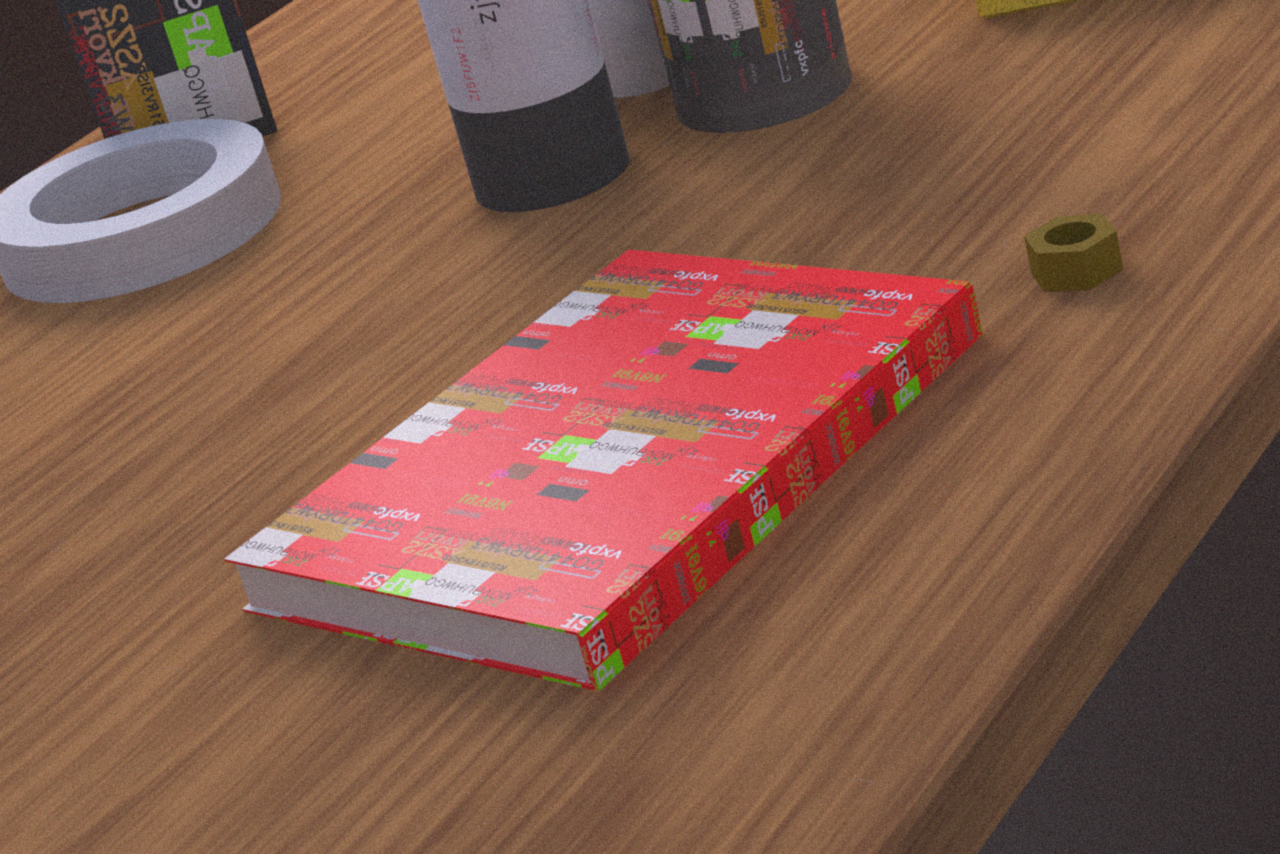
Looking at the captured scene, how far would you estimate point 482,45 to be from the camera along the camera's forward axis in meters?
0.985

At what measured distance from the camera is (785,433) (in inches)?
30.50

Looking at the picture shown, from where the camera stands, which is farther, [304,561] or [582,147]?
[582,147]

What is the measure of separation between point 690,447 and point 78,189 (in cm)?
41.8

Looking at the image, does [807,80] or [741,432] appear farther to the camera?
[807,80]

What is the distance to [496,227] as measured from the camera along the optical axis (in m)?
1.008

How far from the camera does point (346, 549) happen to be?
0.777 m

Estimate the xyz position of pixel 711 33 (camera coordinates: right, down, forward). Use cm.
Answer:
(2.6, -14.5, 101.6)

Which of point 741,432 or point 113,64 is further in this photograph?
point 113,64

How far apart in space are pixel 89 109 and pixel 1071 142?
104.46 inches

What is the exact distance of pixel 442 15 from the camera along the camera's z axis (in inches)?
38.82

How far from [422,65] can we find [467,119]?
19.0 centimetres

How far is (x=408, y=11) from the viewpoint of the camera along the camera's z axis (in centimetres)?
126.1

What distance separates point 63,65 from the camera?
3644 mm

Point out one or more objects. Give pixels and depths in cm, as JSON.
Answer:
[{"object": "nut", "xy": [1073, 252], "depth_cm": 84.4}]

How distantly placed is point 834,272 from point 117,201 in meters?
0.378

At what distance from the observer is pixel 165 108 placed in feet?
3.743

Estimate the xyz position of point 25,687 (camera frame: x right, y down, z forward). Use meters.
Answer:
(-0.176, 0.074, 0.789)
